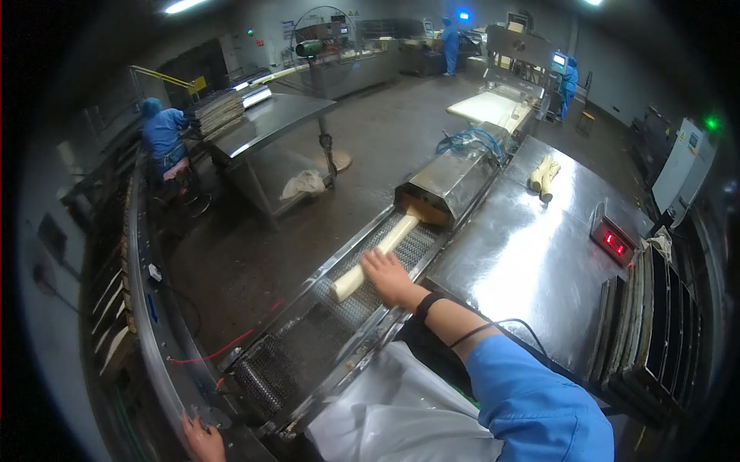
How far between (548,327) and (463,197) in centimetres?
45.5

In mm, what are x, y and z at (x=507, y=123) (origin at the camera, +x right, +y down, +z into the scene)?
(769, -701, 1149)

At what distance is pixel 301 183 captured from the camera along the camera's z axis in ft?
5.763

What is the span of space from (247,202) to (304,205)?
1.738ft

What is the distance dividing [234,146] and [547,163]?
1711 millimetres

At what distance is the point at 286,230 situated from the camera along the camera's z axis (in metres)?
1.719

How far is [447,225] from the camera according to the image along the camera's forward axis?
2.213 feet

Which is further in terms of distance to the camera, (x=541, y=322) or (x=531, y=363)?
(x=541, y=322)

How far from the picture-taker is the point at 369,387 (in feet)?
1.926

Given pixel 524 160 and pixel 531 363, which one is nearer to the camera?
pixel 531 363

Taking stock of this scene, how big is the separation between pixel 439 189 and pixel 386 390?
1.877 ft

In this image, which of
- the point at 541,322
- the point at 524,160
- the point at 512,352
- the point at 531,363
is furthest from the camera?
the point at 524,160

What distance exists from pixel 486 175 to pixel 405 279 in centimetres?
49.9

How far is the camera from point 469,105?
127.8 cm

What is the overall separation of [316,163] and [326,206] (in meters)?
0.465

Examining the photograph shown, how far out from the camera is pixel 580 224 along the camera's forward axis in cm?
70.5

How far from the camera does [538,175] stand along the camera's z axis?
829 mm

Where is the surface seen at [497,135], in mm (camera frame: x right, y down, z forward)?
(528, -470, 891)

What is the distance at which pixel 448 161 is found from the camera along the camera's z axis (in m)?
0.744

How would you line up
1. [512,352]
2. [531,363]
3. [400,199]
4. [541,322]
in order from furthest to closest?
[400,199] → [541,322] → [512,352] → [531,363]

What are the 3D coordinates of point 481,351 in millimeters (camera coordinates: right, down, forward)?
(142, 155, 283)

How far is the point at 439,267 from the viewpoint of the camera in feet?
2.060
